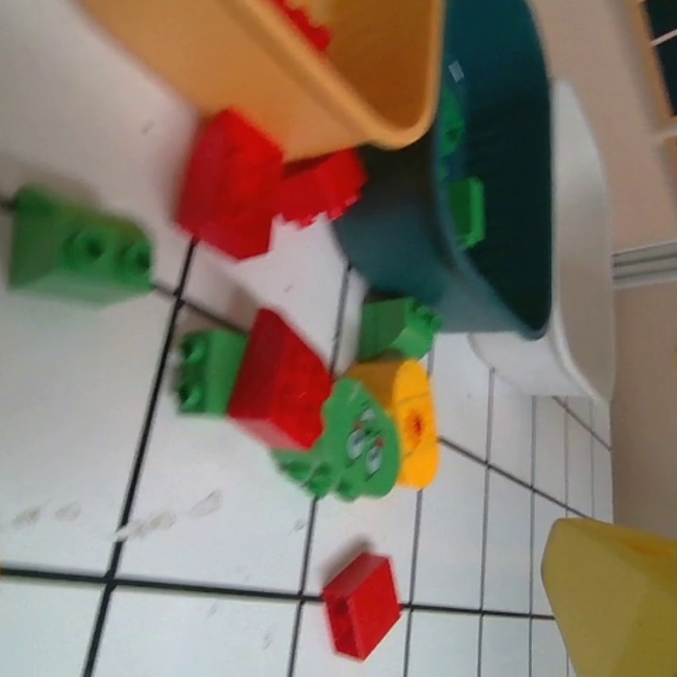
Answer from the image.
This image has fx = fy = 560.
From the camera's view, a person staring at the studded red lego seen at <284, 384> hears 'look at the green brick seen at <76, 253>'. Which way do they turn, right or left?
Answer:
left
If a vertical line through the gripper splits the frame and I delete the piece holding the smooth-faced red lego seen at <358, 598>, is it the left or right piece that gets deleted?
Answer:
right
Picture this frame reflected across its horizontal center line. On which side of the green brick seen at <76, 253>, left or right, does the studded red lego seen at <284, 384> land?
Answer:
right
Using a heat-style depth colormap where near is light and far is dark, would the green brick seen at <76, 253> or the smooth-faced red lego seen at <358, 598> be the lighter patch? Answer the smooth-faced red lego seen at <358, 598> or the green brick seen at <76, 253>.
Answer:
the green brick
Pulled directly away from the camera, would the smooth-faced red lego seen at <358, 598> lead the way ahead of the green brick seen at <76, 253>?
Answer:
yes
